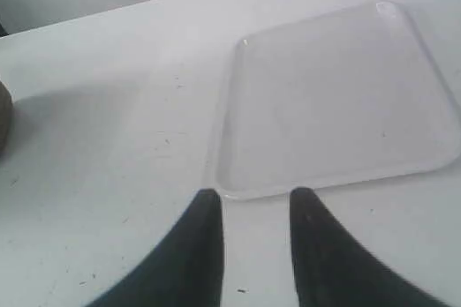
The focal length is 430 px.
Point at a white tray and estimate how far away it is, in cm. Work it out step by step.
Location: (334, 100)
Opposite edges: (218, 115), (439, 80)
Size in the image = sqrt((439 - 218)^2 + (115 - 80)^2) = 224 px
Actual size ≈ 20.4 cm
Distance from the camera = focal length * actual size / size in the image = 430 * 20.4 / 224 = 39.2 cm
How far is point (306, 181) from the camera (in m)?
0.34
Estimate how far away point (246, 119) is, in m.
0.42
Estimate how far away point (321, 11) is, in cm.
53.8
